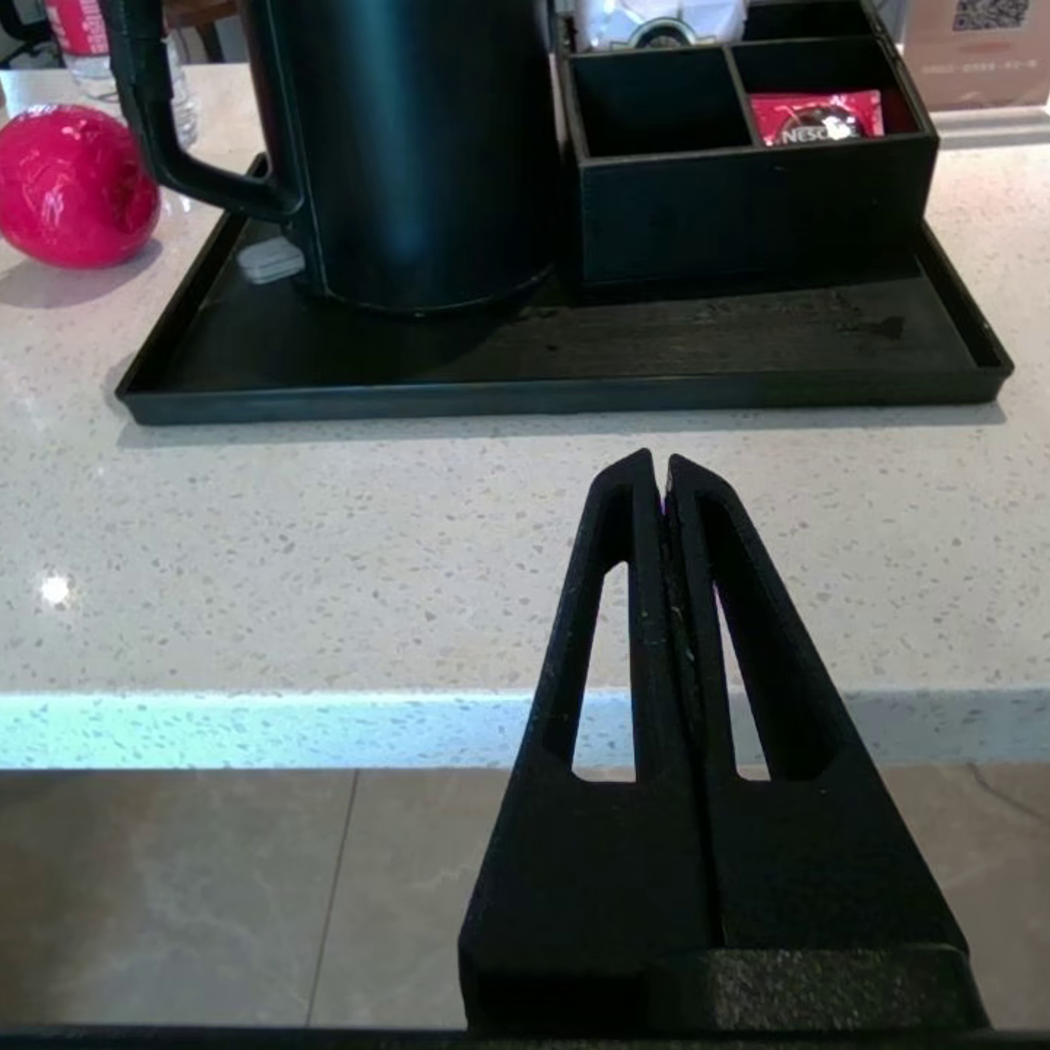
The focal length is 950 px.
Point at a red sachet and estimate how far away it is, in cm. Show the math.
Pixel: (801, 118)
Edges: (756, 120), (882, 115)
Apparent size = √((882 - 756)² + (120 - 115)²) = 126 px
True size ≈ 6.2 cm
Depth = focal length · true size / apparent size = 950 · 6.2 / 126 = 46.7 cm
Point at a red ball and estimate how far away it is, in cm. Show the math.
Pixel: (61, 169)
Edges: (71, 105), (71, 267)
Apparent size = 267 - 105 = 162 px
True size ≈ 7.7 cm
Depth = focal length · true size / apparent size = 950 · 7.7 / 162 = 45.2 cm
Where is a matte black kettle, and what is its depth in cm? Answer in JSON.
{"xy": [411, 199], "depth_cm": 40.2}
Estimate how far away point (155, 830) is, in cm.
118.8
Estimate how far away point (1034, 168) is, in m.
0.542
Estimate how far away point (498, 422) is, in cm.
38.7
